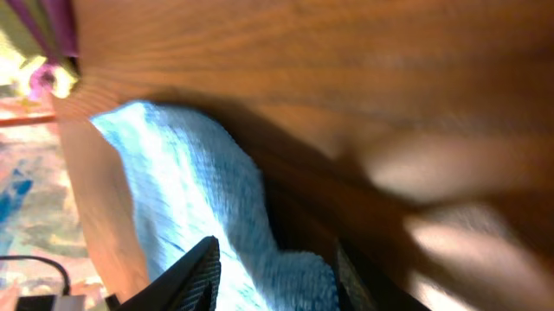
the cloth at <171, 181> L-R distance from jaws (cm; use signs: + is right): -7.7
remaining stroke from the gripper tips to the cloth at <171, 181> (cm): 10.9
